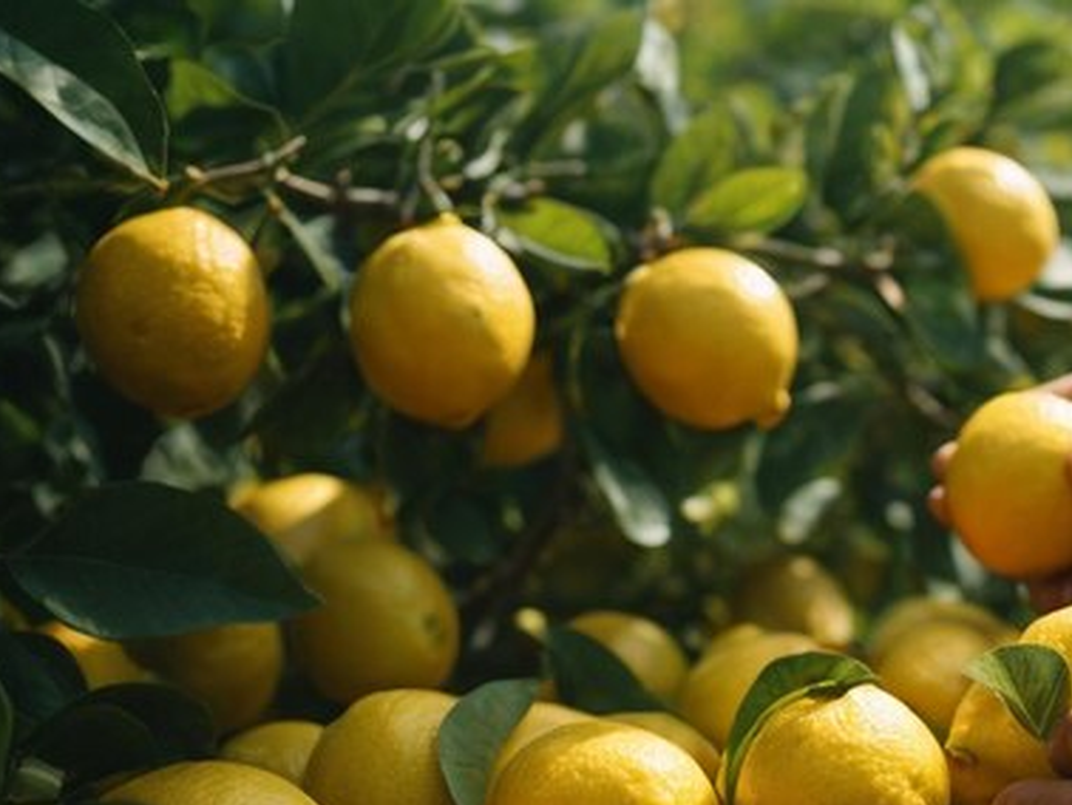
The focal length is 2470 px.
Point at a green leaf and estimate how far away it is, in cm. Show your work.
Pixel: (154, 565)
Opposite edges: (7, 556), (316, 599)
Size in pixels = sqrt((316 - 7)^2 + (599 - 556)^2) = 312 px
True size: about 9.9 cm
Distance = focal length * true size / size in pixels = 2470 * 9.9 / 312 = 78.4 cm
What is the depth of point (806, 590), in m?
1.043
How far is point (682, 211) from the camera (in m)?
0.960
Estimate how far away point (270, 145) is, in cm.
87.4
